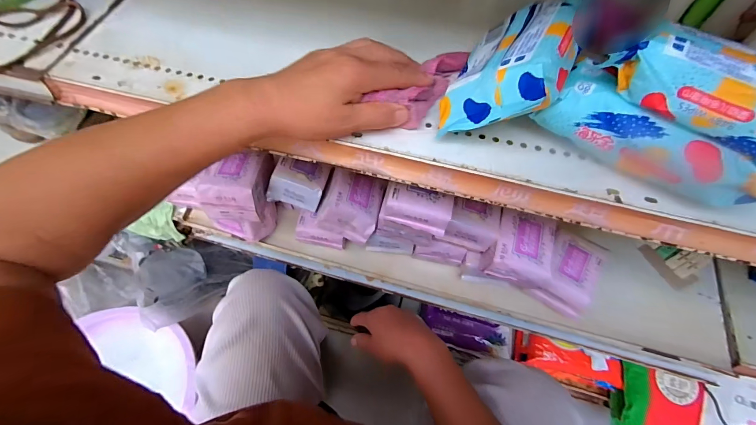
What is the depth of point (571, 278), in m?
0.487
